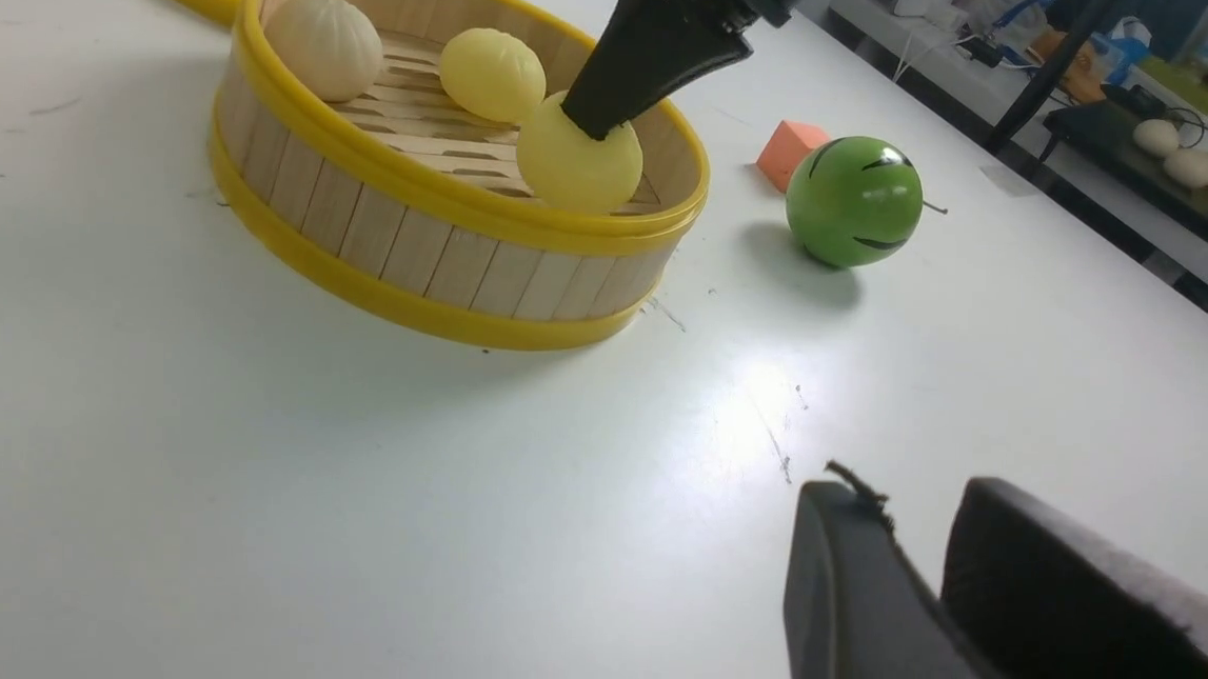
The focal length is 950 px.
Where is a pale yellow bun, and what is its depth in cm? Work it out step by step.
Position in the image: (492, 74)
Endpoints: (471, 113), (514, 37)
Size in pixels = sqrt((514 - 471)**2 + (113 - 37)**2) = 87 px
True size ~ 4.3 cm
Distance = focal length * true size / size in pixels = 950 * 4.3 / 87 = 47.0 cm
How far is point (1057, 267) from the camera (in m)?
0.775
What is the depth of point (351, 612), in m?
0.272
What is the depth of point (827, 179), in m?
0.548
